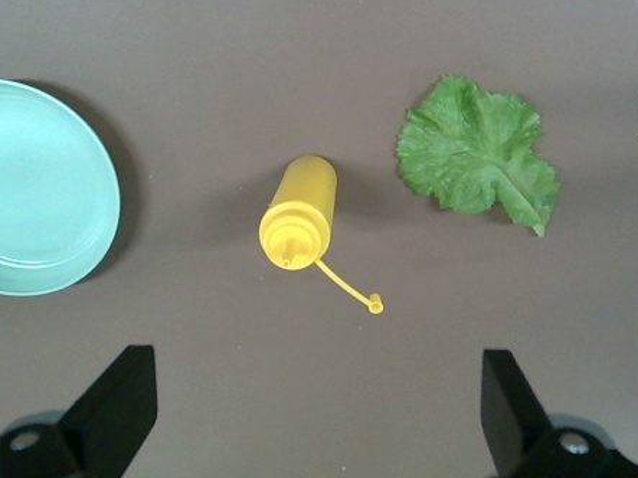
If you kept only the pixel columns with index above width / 2, would the lettuce leaf still be visible? yes
Ranked by vertical place in the image, with rank 1 nearest the top edge, which of the yellow squeeze bottle at 294,232 or the lettuce leaf has the lower-numbered rank? the lettuce leaf
Would the lettuce leaf sit on the right once the photo is rotated through 180 degrees? no
